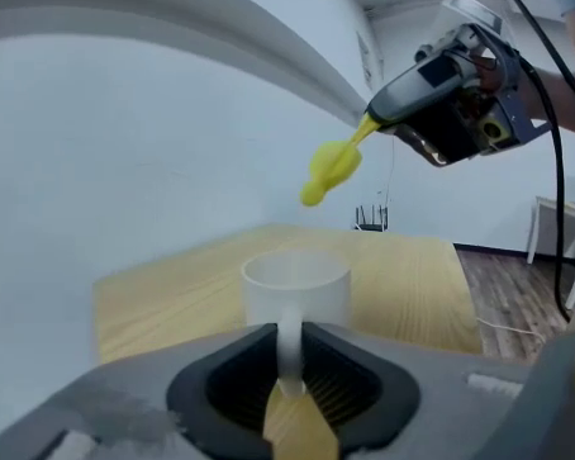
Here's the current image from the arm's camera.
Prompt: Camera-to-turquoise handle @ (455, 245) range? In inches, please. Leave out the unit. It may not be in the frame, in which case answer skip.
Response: skip

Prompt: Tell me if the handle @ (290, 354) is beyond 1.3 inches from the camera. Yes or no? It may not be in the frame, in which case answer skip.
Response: yes

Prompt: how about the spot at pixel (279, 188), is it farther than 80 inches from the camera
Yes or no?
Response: no

